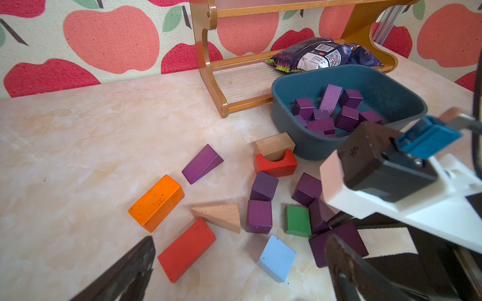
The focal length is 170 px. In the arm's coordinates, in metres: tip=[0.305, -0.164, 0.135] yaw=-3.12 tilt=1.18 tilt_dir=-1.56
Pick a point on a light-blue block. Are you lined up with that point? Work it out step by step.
Light-blue block: pixel (275, 262)
Going straight down, the gripper lands at: (234, 271)
Error right in the picture ≈ 0.041 m
Error up in the picture ≈ 0.003 m
Picture right, in the arm's axes = (cos(yaw), sin(yaw)) = (cos(-3.12), sin(-3.12)) = (-1.000, -0.022)
Picture up, in the arm's axes = (-sin(yaw), cos(yaw)) = (0.022, -1.000)
Move = error right × picture right + error up × picture up = 0.041 × (-1.000, -0.022) + 0.003 × (0.022, -1.000) = (-0.041, -0.004) m
New position = tip + move = (0.305, -0.164) + (-0.041, -0.004) = (0.264, -0.168) m
Distance to move = √((-0.041)² + (-0.004)²) = 0.041 m
Lined up (within 0.02 m)? 0.041 ≥ 0.02, so no
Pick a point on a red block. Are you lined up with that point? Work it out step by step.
Red block: pixel (181, 254)
Going straight down, the gripper lands at: (234, 271)
Error right in the picture ≈ -0.060 m
Error up in the picture ≈ 0.013 m
Picture right, in the arm's axes = (cos(yaw), sin(yaw)) = (cos(-3.12), sin(-3.12)) = (-1.000, -0.022)
Picture up, in the arm's axes = (-sin(yaw), cos(yaw)) = (0.022, -1.000)
Move = error right × picture right + error up × picture up = -0.060 × (-1.000, -0.022) + 0.013 × (0.022, -1.000) = (0.060, -0.012) m
New position = tip + move = (0.305, -0.164) + (0.060, -0.012) = (0.365, -0.176) m
Distance to move = √(0.060² + (-0.012)²) = 0.061 m
Lined up (within 0.02 m)? 0.061 ≥ 0.02, so no
